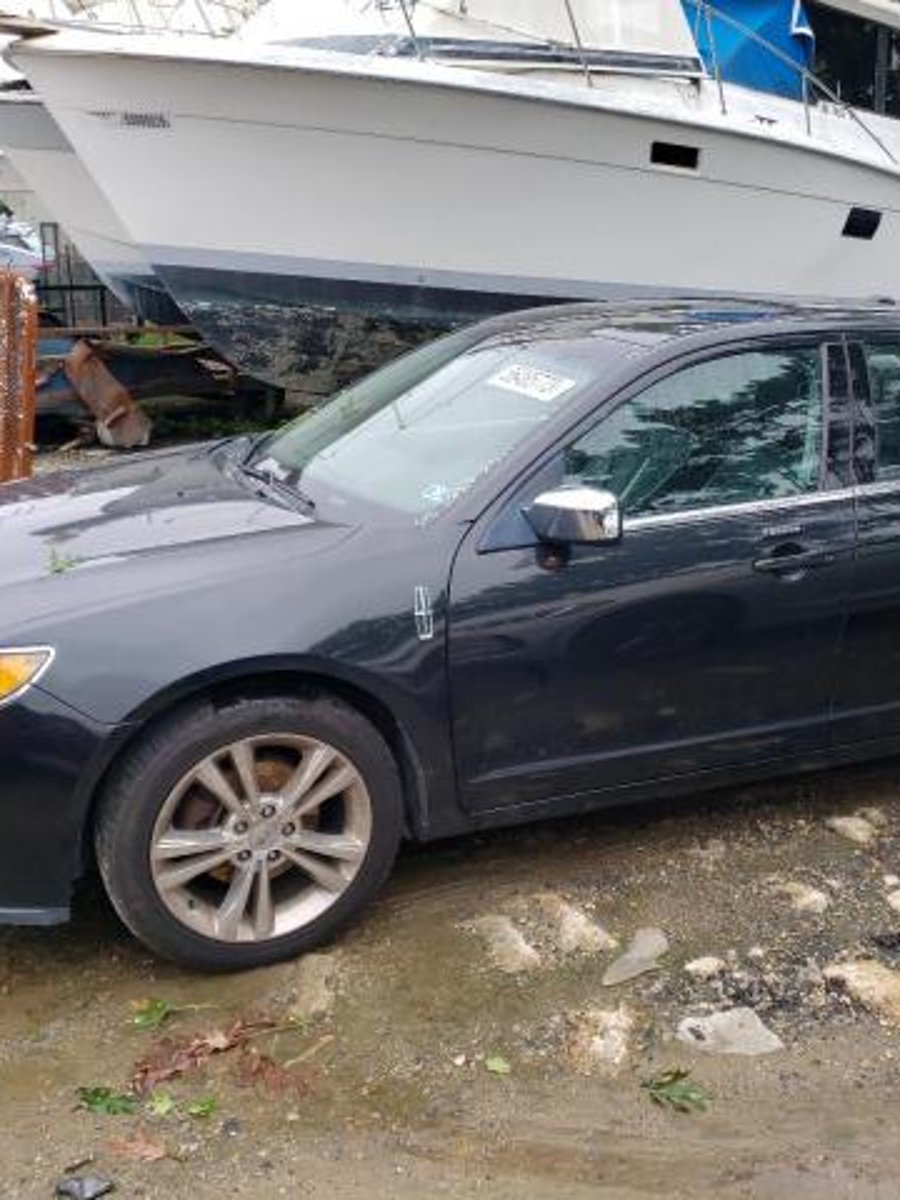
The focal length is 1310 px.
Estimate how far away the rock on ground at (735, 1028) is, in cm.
312.7
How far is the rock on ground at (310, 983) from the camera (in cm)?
324.6
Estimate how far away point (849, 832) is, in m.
4.146
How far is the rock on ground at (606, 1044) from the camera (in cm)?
309.4
